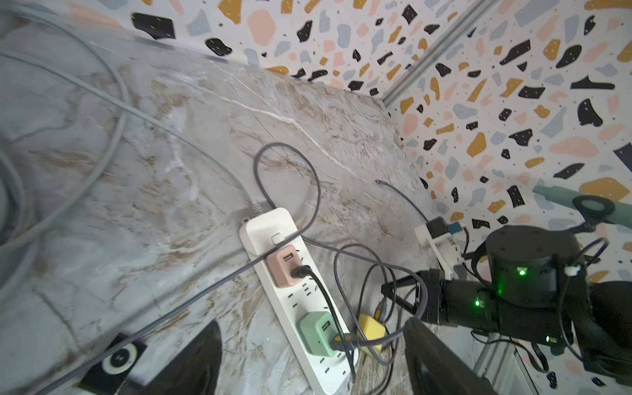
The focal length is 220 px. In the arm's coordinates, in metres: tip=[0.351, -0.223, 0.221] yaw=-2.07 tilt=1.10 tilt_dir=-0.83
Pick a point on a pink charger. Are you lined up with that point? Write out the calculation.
Pink charger: pixel (284, 267)
Spot straight below the gripper: (210, 339)
Error right in the picture ≈ 0.049 m
Error up in the picture ≈ 0.065 m
Picture right, in the arm's axes = (cos(yaw), sin(yaw)) = (cos(-2.07), sin(-2.07)) = (-0.479, -0.878)
Picture up, in the arm's axes = (-sin(yaw), cos(yaw)) = (0.878, -0.479)
Move = error right × picture right + error up × picture up = 0.049 × (-0.479, -0.878) + 0.065 × (0.878, -0.479) = (0.034, -0.074) m
Goal = tip + move = (0.351, -0.223) + (0.034, -0.074) = (0.385, -0.297) m
Distance to move = √(0.034² + (-0.074)²) = 0.081 m
Lined up (within 0.02 m)? 0.081 ≥ 0.02, so no
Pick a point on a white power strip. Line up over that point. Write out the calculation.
White power strip: pixel (263, 225)
Spot straight below the gripper: (210, 339)
Error right in the picture ≈ 0.034 m
Error up in the picture ≈ 0.126 m
Picture right, in the arm's axes = (cos(yaw), sin(yaw)) = (cos(-2.07), sin(-2.07)) = (-0.479, -0.878)
Picture up, in the arm's axes = (-sin(yaw), cos(yaw)) = (0.878, -0.479)
Move = error right × picture right + error up × picture up = 0.034 × (-0.479, -0.878) + 0.126 × (0.878, -0.479) = (0.094, -0.090) m
Goal = tip + move = (0.351, -0.223) + (0.094, -0.090) = (0.445, -0.313) m
Distance to move = √(0.094² + (-0.090)²) = 0.130 m
Already lined up (within 0.02 m)? 0.130 ≥ 0.02, so no
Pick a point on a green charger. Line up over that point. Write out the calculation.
Green charger: pixel (312, 333)
Spot straight below the gripper: (210, 339)
Error right in the picture ≈ 0.097 m
Error up in the picture ≈ 0.006 m
Picture right, in the arm's axes = (cos(yaw), sin(yaw)) = (cos(-2.07), sin(-2.07)) = (-0.479, -0.878)
Picture up, in the arm's axes = (-sin(yaw), cos(yaw)) = (0.878, -0.479)
Move = error right × picture right + error up × picture up = 0.097 × (-0.479, -0.878) + 0.006 × (0.878, -0.479) = (-0.041, -0.088) m
Goal = tip + move = (0.351, -0.223) + (-0.041, -0.088) = (0.310, -0.311) m
Distance to move = √((-0.041)² + (-0.088)²) = 0.097 m
Already lined up (within 0.02 m)? 0.097 ≥ 0.02, so no
